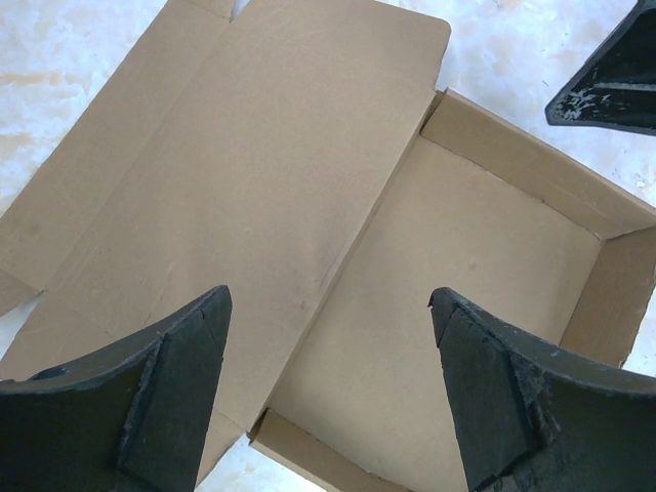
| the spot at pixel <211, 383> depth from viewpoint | 13 cm |
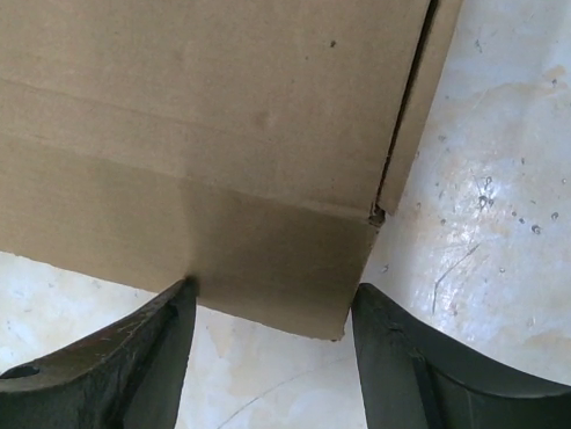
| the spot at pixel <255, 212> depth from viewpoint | 13 cm |
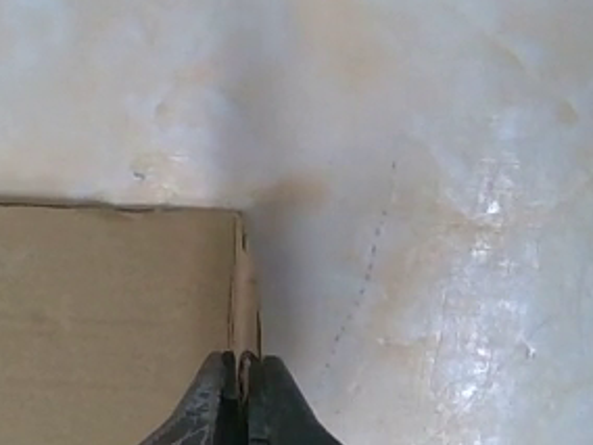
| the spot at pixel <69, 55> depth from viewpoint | 16 cm |
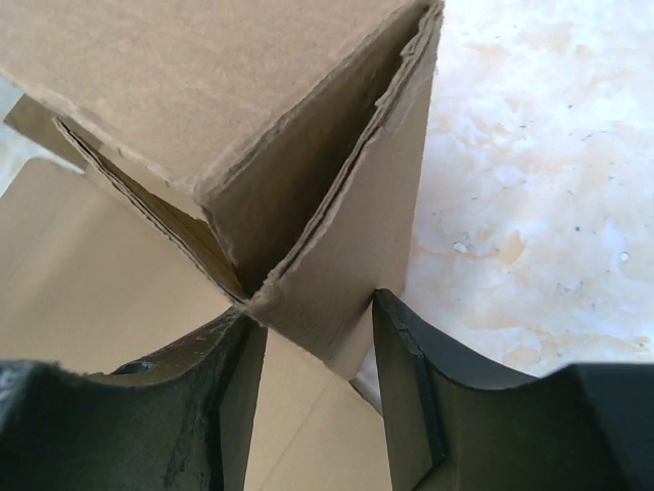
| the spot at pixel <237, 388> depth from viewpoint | 10 cm |
